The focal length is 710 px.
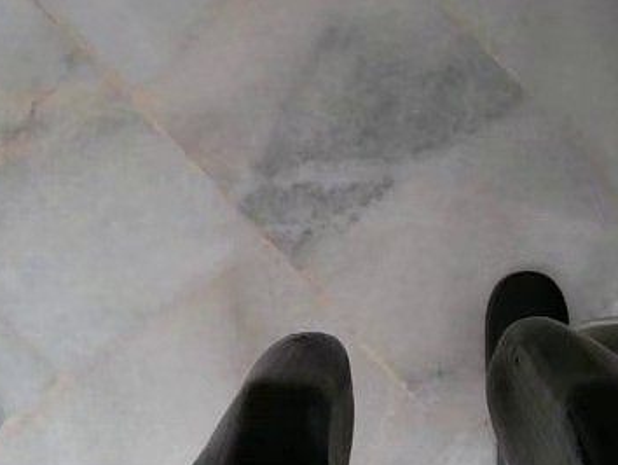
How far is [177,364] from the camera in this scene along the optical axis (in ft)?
2.214

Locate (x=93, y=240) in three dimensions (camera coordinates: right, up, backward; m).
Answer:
(-0.202, -0.009, -0.694)

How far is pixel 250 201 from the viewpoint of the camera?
26.25 inches

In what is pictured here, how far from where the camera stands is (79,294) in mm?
696

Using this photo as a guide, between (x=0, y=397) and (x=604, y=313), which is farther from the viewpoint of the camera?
(x=0, y=397)

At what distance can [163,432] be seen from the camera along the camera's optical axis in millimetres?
675

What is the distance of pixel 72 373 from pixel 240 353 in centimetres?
16.7

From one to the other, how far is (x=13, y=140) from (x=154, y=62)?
0.157m

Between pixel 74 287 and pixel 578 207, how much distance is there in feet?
1.551

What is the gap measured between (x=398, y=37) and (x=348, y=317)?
254 millimetres

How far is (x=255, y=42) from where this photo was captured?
0.672m

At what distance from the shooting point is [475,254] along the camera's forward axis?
2.054ft

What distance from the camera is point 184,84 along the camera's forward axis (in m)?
0.683

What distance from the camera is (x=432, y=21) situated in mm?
644

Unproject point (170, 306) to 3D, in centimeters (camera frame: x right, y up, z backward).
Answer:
(-12.9, -7.1, -67.8)

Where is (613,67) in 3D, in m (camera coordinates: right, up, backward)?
(0.266, 0.143, -0.614)

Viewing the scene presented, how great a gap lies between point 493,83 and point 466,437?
0.317 m

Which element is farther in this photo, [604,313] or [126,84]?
[126,84]

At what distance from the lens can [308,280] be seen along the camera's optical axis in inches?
25.73

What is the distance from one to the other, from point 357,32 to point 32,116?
12.45 inches

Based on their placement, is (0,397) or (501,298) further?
(0,397)
